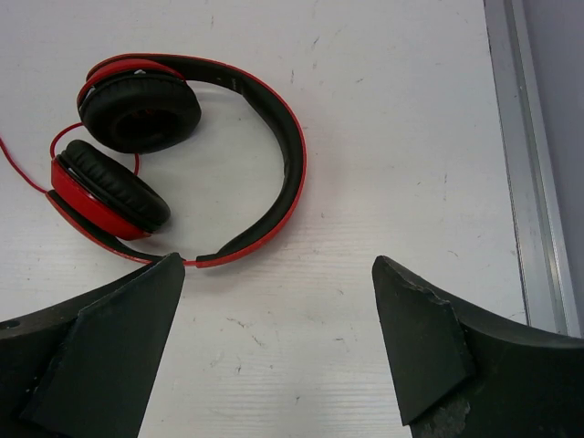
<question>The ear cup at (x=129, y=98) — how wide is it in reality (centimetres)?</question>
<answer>8.7 cm.</answer>
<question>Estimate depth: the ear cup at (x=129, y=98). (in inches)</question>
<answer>9.8 in.</answer>
